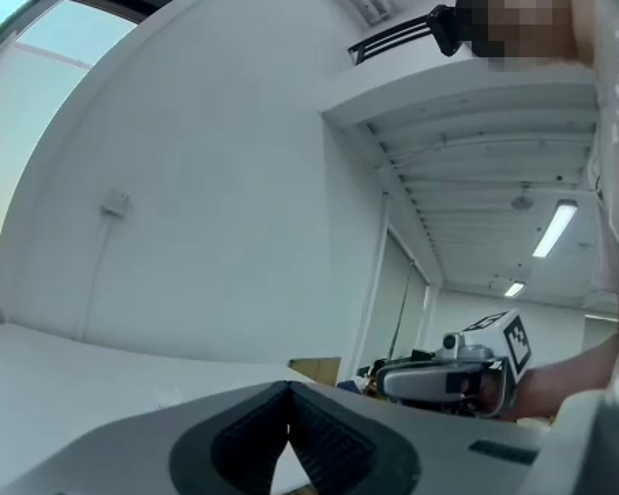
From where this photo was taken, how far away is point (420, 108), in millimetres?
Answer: Around 1327 millimetres
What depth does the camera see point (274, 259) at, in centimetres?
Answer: Around 102.4 centimetres
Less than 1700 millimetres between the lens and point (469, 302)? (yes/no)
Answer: No
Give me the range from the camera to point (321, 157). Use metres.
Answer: Around 1.314 metres
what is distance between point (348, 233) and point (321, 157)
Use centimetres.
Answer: Around 56.2 centimetres
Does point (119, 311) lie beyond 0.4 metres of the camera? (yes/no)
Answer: Yes
